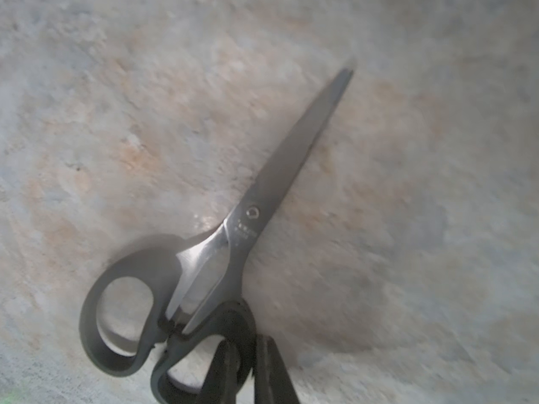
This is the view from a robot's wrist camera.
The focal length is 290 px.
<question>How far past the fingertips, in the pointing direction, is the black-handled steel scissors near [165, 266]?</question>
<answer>Around 1.1 cm.</answer>
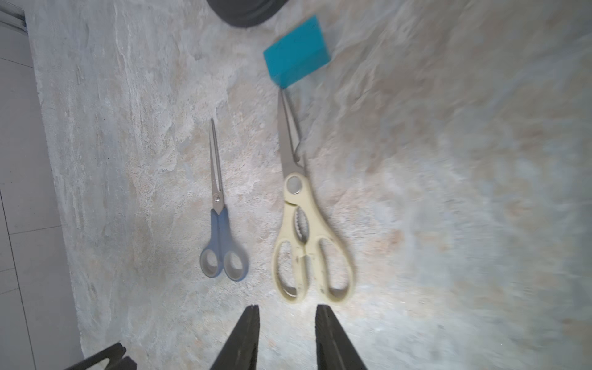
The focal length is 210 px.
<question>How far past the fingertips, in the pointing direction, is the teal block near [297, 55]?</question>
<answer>Around 13.7 cm.</answer>
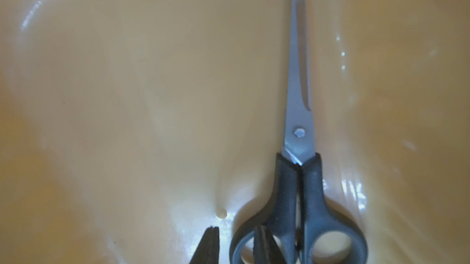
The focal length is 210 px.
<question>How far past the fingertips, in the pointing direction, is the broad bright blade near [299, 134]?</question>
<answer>Around 1.4 cm.</answer>
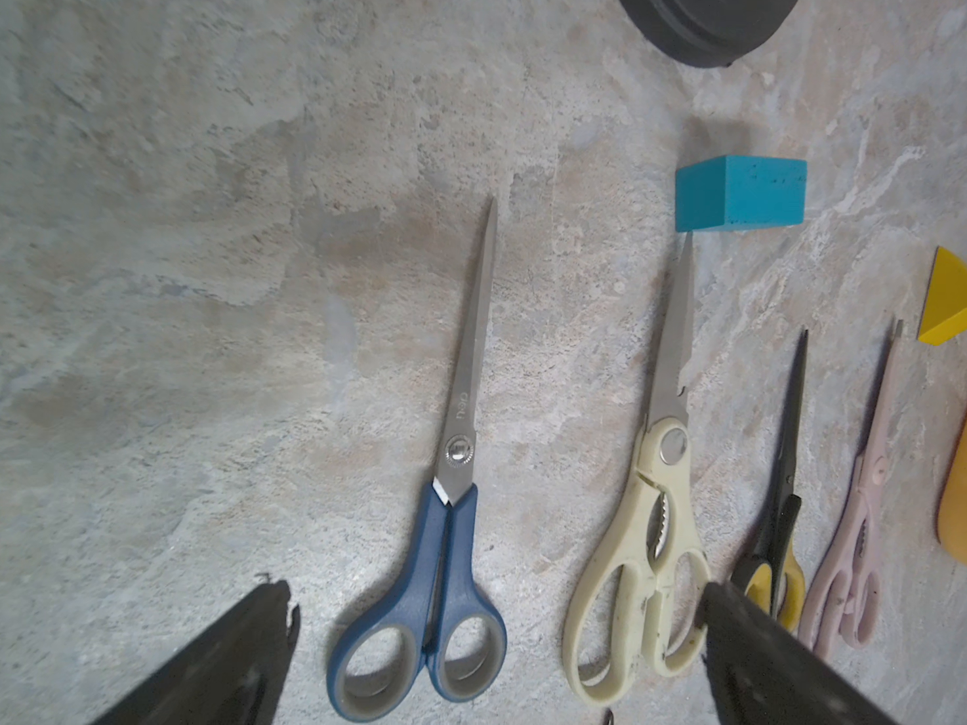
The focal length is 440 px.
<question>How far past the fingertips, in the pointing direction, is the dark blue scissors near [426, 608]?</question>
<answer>Around 3.6 cm.</answer>
